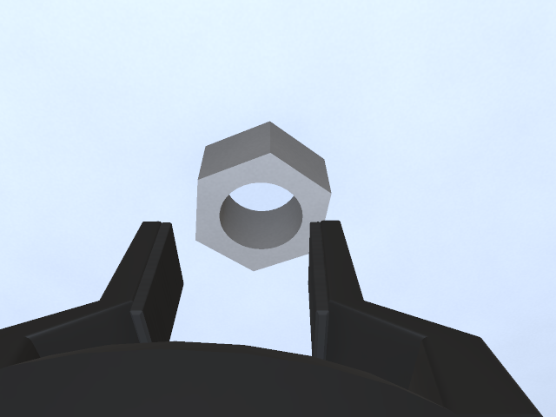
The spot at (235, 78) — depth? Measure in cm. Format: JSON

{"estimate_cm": 10.9}

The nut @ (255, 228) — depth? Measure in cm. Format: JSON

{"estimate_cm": 12.6}

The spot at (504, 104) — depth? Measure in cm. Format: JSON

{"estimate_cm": 11.4}

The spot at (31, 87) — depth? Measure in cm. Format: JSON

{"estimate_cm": 10.9}

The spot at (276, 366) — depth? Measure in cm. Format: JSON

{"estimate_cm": 3.5}

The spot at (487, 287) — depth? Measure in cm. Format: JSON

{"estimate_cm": 15.3}

